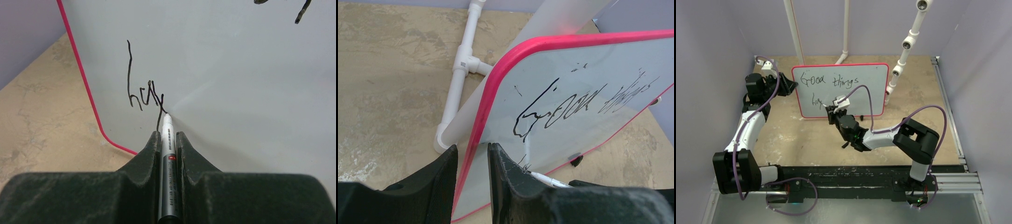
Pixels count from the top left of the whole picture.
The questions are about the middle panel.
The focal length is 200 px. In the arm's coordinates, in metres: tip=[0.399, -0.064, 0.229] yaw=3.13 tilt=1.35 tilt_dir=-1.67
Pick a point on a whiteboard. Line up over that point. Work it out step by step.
Whiteboard: pixel (575, 135)
Where the gripper would land: (475, 146)
Offset right in the picture: about 0.156 m
Offset up in the picture: about 0.052 m
Picture right, in the arm's axes = (cos(yaw), sin(yaw)) = (cos(3.13), sin(3.13)) = (-1.000, 0.012)
Picture up, in the arm's axes = (-sin(yaw), cos(yaw)) = (-0.012, -1.000)
Move = offset right * picture right + offset up * picture up = 0.156 * (-1.000, 0.012) + 0.052 * (-0.012, -1.000) = (-0.157, -0.050) m
Target = tip + move = (0.399, -0.064) + (-0.157, -0.050) = (0.242, -0.114) m
Distance to move = sqrt((-0.157)^2 + (-0.050)^2) = 0.165 m
Lined up before moving (within 0.02 m)? 0.165 >= 0.02, so no
